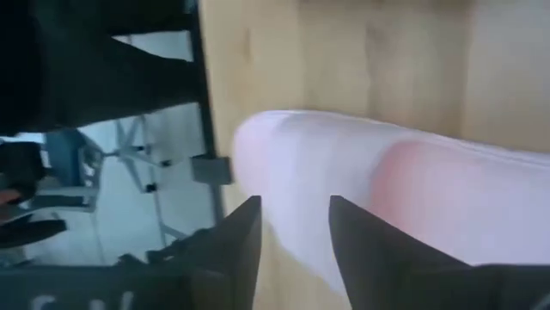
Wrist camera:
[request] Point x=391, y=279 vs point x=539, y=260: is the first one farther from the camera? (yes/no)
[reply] No.
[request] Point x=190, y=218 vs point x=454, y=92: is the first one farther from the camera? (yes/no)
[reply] Yes.
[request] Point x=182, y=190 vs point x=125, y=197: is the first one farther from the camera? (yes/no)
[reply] No.
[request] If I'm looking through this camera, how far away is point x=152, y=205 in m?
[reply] 2.03
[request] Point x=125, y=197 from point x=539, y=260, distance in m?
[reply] 2.50
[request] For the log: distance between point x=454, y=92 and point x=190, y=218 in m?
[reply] 1.83
